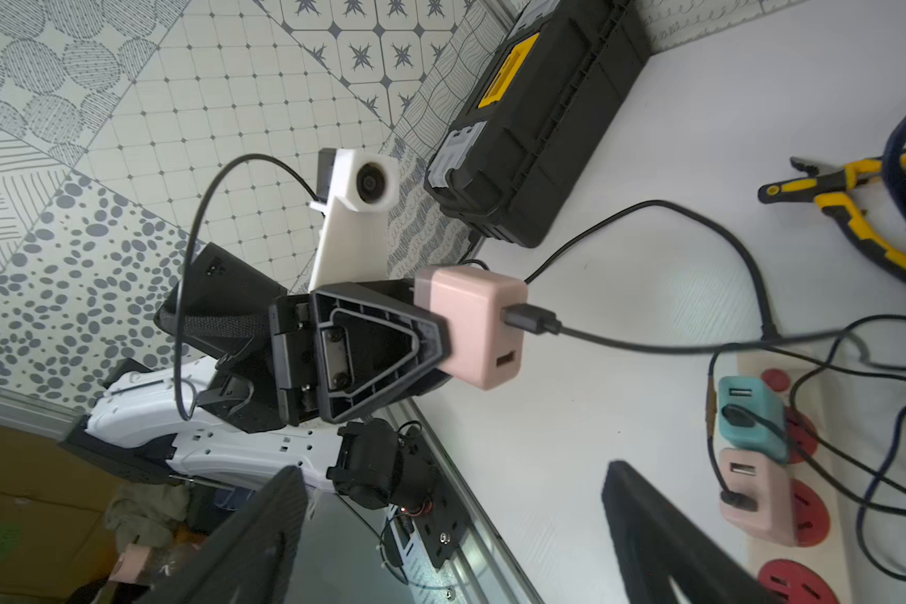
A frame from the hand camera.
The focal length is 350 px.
**Suppose the pink USB adapter at (473, 324) and the teal adapter at (771, 441) swapped spots. In the image, which side of the teal adapter at (771, 441) would the pink USB adapter at (473, 324) then be on: left or right?**
right

**To crop this photo so the pink USB adapter at (473, 324) is cut out but the teal adapter at (771, 441) stays in, which side should be trimmed: right or left?**
left

